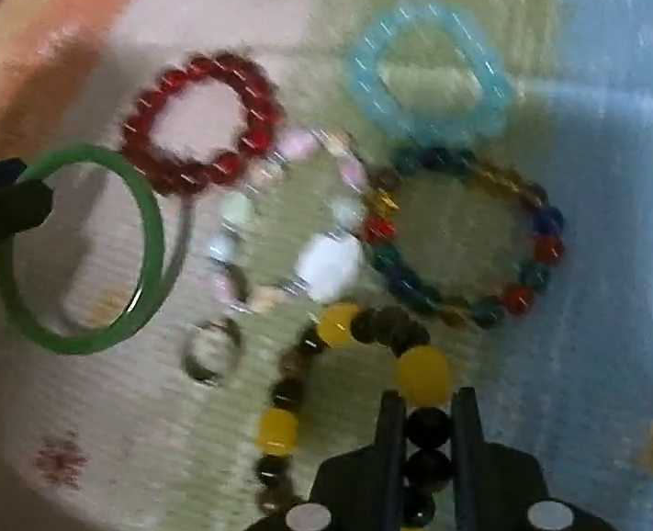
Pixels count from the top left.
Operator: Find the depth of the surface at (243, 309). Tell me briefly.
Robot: Around 0.185 meters.
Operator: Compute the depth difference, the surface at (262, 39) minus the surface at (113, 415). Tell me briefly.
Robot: Approximately 0.053 meters.
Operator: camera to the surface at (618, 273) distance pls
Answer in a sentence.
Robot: Its depth is about 0.155 meters.
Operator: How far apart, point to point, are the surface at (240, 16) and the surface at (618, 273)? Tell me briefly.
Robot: Just about 0.201 meters.
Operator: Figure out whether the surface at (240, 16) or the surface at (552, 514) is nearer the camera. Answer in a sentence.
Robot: The closer one is the surface at (552, 514).
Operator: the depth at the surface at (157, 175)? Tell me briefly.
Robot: 0.220 meters or so.
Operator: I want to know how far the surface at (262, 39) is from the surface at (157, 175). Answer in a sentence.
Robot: It's about 0.075 meters.
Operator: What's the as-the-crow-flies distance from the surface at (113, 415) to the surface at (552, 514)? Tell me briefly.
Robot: Looks like 0.157 meters.
